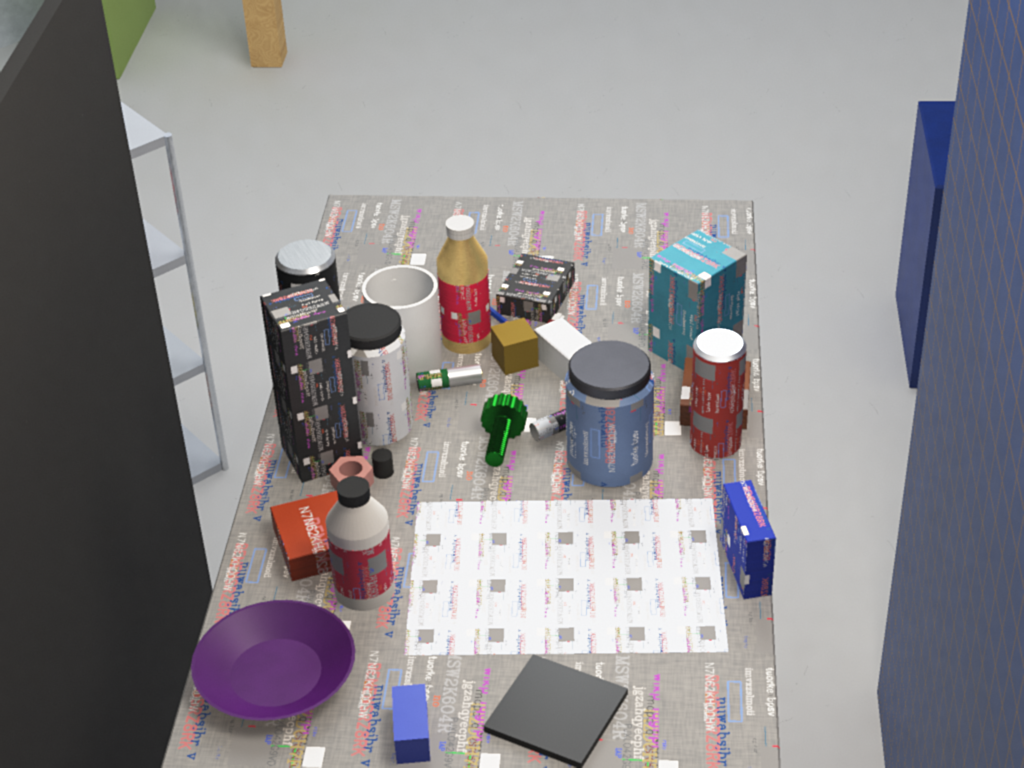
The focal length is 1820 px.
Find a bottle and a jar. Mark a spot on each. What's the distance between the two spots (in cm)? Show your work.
Bottle: pixel (360, 547), depth ≈ 167.0 cm
Jar: pixel (609, 413), depth ≈ 177.9 cm
Difference across the image ≈ 26.4 cm
Depth difference = 177.9 - 167.0 = 10.9 cm
Distance = sqrt(difference across the image^2 + depth difference^2) = sqrt(26.4^2 + 10.9^2) = 28.6 cm
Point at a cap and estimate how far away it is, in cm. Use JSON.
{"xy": [382, 463], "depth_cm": 185.5}
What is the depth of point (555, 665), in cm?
164.6
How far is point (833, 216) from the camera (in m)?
3.860
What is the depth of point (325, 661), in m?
1.661
